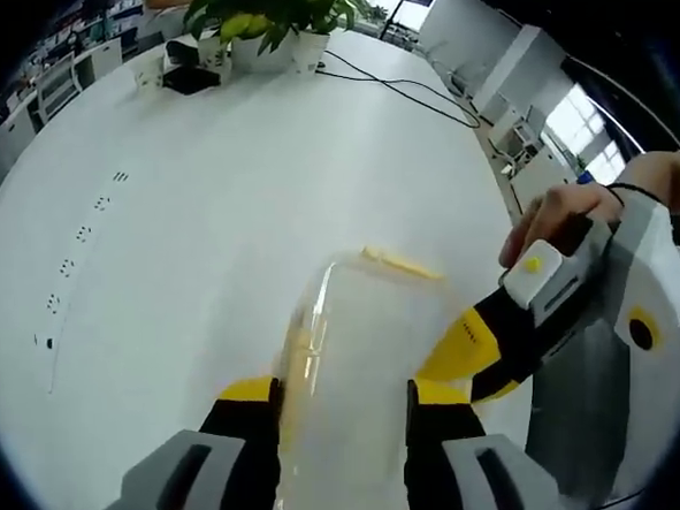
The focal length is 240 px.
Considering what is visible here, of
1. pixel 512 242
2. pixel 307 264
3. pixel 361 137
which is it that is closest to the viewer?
pixel 512 242

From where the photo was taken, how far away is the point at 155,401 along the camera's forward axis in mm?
120

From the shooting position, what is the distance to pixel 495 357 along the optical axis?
0.087 metres

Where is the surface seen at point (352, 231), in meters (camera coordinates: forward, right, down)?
(0.247, 0.013, -0.023)

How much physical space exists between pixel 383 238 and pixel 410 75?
77.8 cm

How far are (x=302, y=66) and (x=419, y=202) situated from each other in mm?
366

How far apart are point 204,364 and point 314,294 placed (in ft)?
0.357

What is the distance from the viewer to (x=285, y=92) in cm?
35.9

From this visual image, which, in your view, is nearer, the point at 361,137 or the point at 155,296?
the point at 155,296

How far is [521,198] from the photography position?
2.033m

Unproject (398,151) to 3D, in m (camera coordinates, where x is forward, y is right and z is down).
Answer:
(0.351, 0.091, -0.164)

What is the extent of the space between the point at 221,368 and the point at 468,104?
4953 millimetres

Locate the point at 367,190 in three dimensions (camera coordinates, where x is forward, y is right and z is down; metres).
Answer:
(0.284, 0.033, -0.077)

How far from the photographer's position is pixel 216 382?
146 millimetres

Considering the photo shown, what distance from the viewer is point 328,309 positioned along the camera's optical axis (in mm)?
201

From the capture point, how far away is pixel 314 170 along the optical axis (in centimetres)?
27.5

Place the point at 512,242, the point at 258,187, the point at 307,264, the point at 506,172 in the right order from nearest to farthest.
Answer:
the point at 512,242 < the point at 307,264 < the point at 258,187 < the point at 506,172

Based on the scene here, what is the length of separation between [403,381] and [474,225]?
256 millimetres

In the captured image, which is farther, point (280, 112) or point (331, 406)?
point (280, 112)

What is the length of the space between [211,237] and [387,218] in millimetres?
187

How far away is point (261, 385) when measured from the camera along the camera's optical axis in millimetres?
92

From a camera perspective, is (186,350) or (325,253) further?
(325,253)

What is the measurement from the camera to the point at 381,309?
215 mm
